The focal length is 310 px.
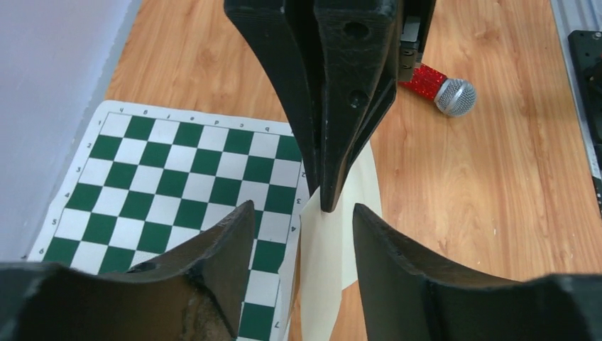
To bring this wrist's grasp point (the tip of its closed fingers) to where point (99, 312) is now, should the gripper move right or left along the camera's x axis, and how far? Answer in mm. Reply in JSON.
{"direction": "left", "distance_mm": 27}

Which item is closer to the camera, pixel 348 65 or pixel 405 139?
pixel 348 65

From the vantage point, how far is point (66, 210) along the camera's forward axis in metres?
0.401

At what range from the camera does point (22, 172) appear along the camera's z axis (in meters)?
0.380

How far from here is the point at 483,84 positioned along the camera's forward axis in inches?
18.32

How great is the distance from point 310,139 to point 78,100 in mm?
471

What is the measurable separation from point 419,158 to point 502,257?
0.159 m

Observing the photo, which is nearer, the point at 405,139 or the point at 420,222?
the point at 420,222

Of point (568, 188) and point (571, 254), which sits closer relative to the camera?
point (571, 254)

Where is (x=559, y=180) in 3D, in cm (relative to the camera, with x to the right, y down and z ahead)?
(34.1, 0.9, 41.0)

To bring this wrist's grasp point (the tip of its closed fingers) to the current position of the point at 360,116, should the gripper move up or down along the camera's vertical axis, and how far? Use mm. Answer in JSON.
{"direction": "up", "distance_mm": 40}

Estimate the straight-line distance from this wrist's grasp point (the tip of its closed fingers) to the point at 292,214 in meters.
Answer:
0.251

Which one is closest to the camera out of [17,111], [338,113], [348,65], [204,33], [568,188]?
[348,65]

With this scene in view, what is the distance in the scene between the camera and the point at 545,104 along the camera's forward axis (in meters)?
0.451

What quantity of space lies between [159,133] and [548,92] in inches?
22.88

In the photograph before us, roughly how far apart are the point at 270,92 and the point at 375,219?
380mm

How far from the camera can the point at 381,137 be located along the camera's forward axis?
17.14 inches

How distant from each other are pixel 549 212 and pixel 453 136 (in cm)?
15.3

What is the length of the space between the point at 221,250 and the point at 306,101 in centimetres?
6.8

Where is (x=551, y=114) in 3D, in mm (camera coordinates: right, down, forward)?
(359, -86, 445)

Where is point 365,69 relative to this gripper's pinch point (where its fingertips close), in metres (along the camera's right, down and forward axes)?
(0.022, -0.053, -0.045)

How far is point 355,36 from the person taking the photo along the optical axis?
0.302 ft

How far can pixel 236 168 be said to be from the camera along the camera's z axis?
0.419m

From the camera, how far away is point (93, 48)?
474 mm

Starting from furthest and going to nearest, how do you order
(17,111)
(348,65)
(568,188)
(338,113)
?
(568,188)
(17,111)
(338,113)
(348,65)

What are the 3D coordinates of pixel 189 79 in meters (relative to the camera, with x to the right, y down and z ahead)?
(-0.182, -0.145, 0.473)

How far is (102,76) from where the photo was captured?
48.5cm
